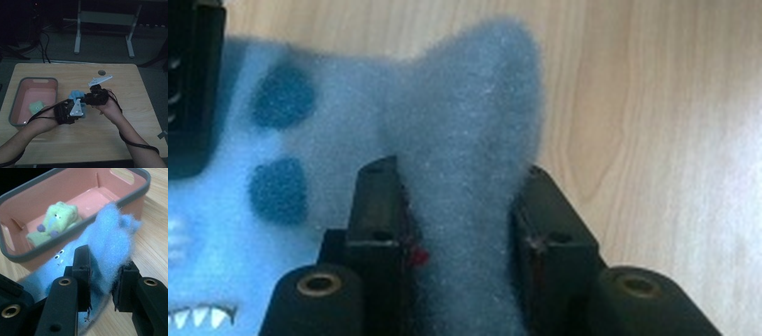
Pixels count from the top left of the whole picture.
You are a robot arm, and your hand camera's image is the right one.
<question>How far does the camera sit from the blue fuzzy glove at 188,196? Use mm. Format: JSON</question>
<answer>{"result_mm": 110}</answer>
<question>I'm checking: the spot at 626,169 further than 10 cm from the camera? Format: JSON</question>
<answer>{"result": true}</answer>
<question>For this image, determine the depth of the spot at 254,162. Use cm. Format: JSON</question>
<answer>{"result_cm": 11.3}</answer>
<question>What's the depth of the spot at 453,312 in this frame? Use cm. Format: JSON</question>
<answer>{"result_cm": 7.0}</answer>
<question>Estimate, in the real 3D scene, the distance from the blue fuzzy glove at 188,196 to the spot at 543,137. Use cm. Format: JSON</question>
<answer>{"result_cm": 17.1}</answer>
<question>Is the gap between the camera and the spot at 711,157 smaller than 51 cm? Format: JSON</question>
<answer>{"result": true}</answer>
